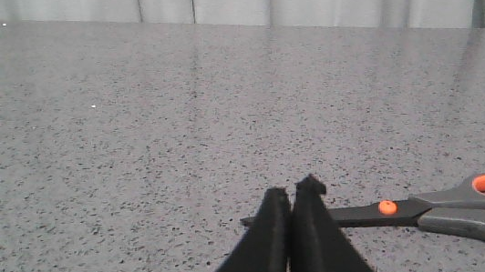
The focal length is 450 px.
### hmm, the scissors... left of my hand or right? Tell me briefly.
Confirmed: right.

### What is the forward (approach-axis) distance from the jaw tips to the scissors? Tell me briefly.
Approx. 11.2 cm.

